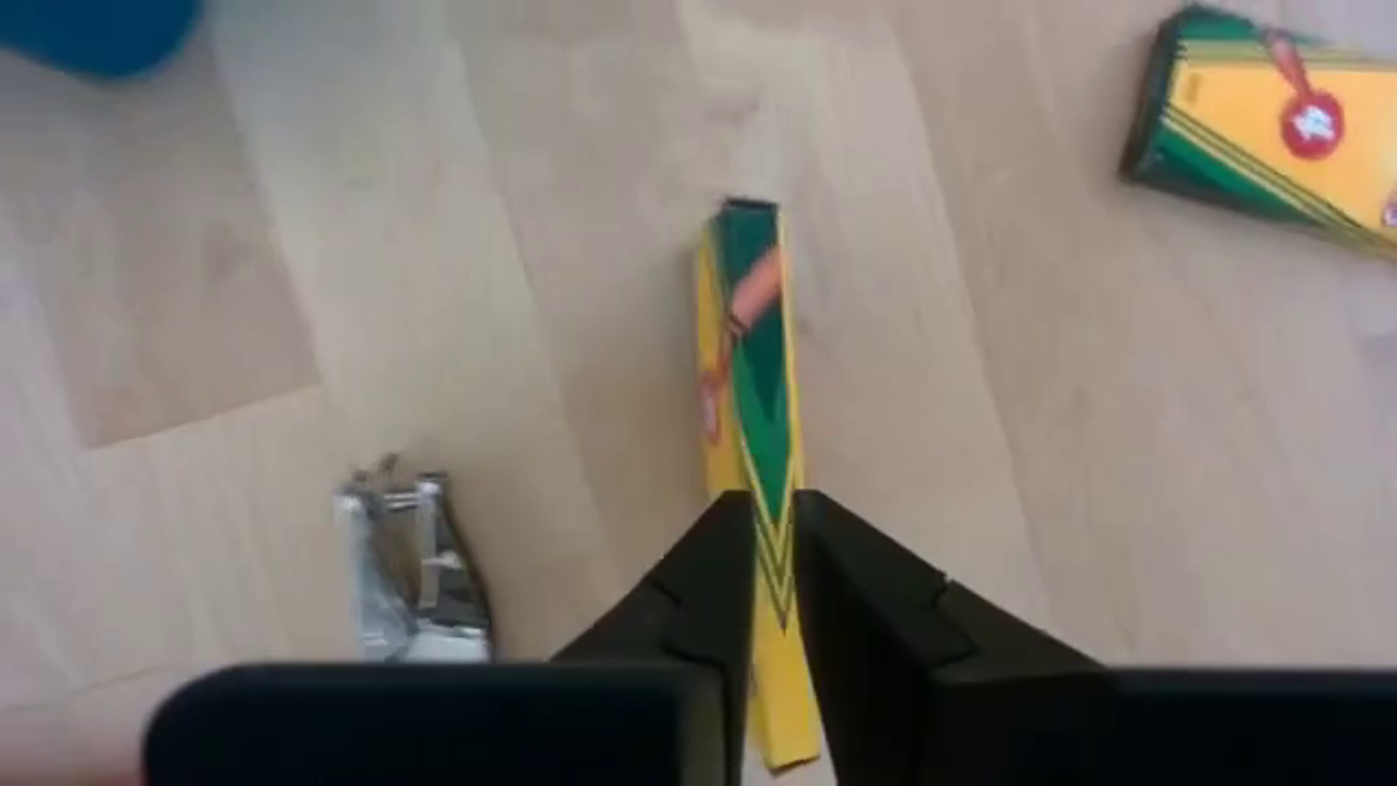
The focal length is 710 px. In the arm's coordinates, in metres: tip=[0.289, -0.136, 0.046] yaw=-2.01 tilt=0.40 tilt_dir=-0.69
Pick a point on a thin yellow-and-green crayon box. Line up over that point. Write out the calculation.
Thin yellow-and-green crayon box: at (749, 394)
Going straight down, the gripper lands at: (727, 485)
Offset right in the image: about -0.003 m
Offset up in the image: about 0.020 m
Image right, in the arm's axes = (cos(yaw), sin(yaw)) = (cos(-2.01), sin(-2.01)) = (-0.425, -0.905)
Image up, in the arm's axes = (-sin(yaw), cos(yaw)) = (0.905, -0.425)
Move = offset right * image right + offset up * image up = -0.003 * (-0.425, -0.905) + 0.020 * (0.905, -0.425) = (0.019, -0.006) m
Target = tip + move = (0.289, -0.136) + (0.019, -0.006) = (0.308, -0.142) m
Distance to move = sqrt(0.019^2 + (-0.006)^2) = 0.01992 m
Lined up before moving (within 0.02 m)? 0.01992 < 0.02, so yes
